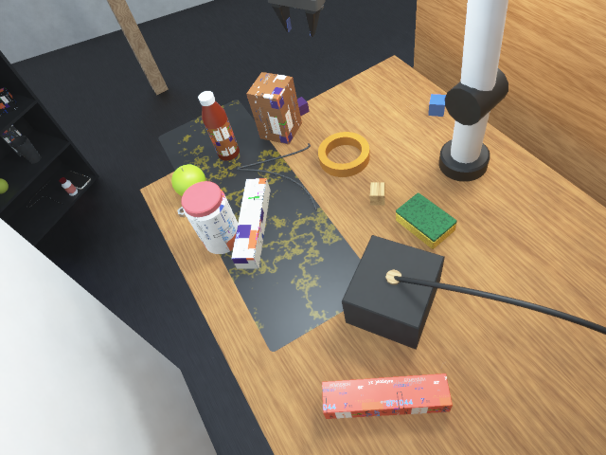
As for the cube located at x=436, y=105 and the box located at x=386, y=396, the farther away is the cube.
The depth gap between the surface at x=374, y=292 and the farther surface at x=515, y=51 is 209 millimetres.
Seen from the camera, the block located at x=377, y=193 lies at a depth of 862 millimetres.
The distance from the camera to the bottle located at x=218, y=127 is 938 millimetres.
